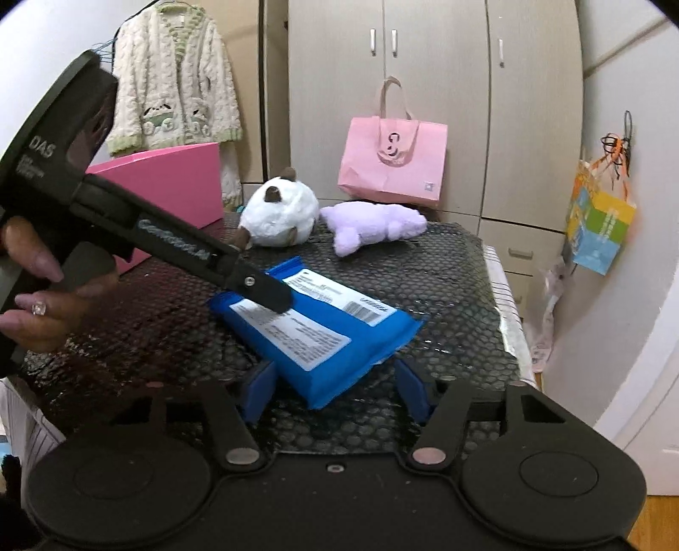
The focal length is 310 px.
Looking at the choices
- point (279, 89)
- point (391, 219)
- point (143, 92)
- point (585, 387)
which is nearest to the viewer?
point (391, 219)

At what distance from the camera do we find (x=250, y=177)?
1315 mm

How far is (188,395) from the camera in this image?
0.083 metres

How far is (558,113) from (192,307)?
1.153m

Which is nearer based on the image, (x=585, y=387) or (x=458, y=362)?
(x=458, y=362)

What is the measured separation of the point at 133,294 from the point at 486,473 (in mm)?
290

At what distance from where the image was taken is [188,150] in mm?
327

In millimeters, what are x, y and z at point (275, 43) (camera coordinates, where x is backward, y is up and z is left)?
(-1027, 1088, 258)

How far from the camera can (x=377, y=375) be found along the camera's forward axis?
16.8 cm

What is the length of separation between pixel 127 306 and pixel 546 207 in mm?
1168

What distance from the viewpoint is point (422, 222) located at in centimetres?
31.0

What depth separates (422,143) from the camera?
847mm

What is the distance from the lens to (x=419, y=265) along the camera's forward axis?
287mm

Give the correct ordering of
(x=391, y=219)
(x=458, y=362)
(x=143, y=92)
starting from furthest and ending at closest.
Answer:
(x=143, y=92) > (x=391, y=219) > (x=458, y=362)

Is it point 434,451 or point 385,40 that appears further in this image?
point 385,40

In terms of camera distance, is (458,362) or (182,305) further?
(182,305)

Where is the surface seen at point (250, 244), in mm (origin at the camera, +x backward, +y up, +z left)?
(-315, 51, 87)

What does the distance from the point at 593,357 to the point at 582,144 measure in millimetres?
709

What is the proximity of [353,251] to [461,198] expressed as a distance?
0.861 meters

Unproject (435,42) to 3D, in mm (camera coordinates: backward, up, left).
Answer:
(-743, 820, -325)

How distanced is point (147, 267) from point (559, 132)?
116.8 centimetres

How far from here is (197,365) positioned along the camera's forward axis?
0.175 m

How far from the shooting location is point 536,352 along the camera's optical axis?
38.46 inches
